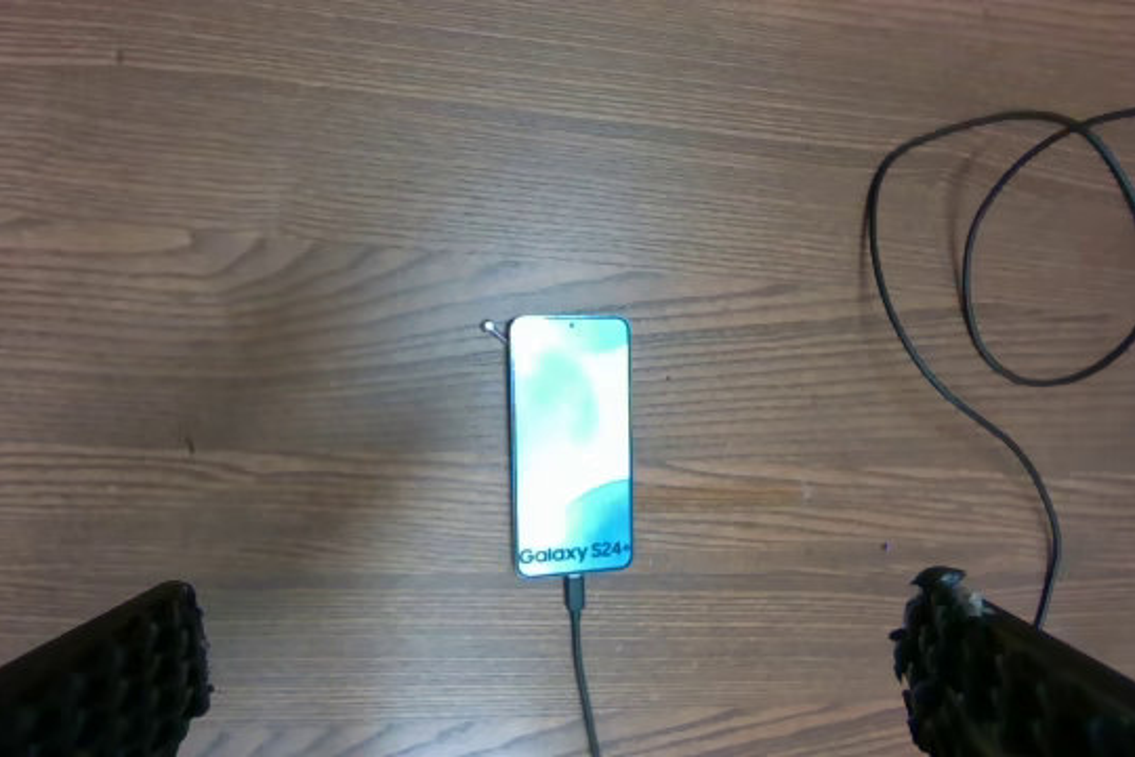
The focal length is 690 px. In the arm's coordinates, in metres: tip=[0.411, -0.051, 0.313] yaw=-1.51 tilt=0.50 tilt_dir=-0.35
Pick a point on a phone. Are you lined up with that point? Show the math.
Phone: pixel (570, 444)
Where the gripper would land: (414, 435)
Error right in the image: about 0.093 m
Error up in the image: about -0.006 m
Image right, in the arm's axes = (cos(yaw), sin(yaw)) = (cos(-1.51), sin(-1.51)) = (0.061, -0.998)
Image up, in the arm's axes = (-sin(yaw), cos(yaw)) = (0.998, 0.061)
Move = error right * image right + error up * image up = 0.093 * (0.061, -0.998) + (-0.006) * (0.998, 0.061) = (0.000, -0.093) m
Target = tip + move = (0.411, -0.051) + (0.000, -0.093) = (0.411, -0.144) m
Distance to move = sqrt(0.000^2 + (-0.093)^2) = 0.093 m
Lined up (within 0.02 m)? 0.093 >= 0.02, so no
